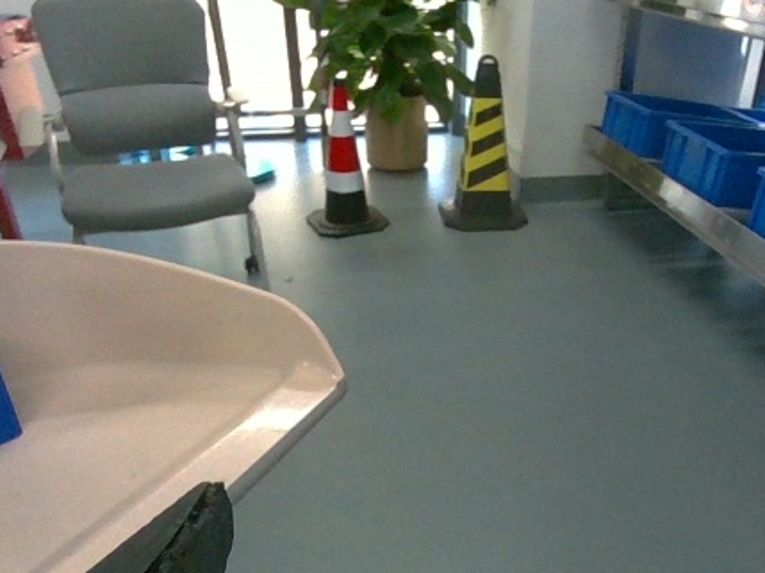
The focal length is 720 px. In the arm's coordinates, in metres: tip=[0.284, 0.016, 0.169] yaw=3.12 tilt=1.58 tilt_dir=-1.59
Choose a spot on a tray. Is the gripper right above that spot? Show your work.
Tray: pixel (106, 388)
Going straight down, the gripper lands: below the image
Offset right in the image ≈ -0.149 m
Offset up in the image ≈ 0.158 m
Image right, in the arm's axes = (cos(yaw), sin(yaw)) = (cos(3.12), sin(3.12)) = (-1.000, 0.022)
Image up, in the arm's axes = (-sin(yaw), cos(yaw)) = (-0.022, -1.000)
Move = offset right × image right + offset up × image up = -0.149 × (-1.000, 0.022) + 0.158 × (-0.022, -1.000) = (0.146, -0.161) m
Goal = tip + move = (0.284, 0.016) + (0.146, -0.161) = (0.430, -0.145) m
Length of the move = √(0.146² + (-0.161)²) = 0.217 m
Lined up (within 0.02 m)? 0.217 ≥ 0.02, so no
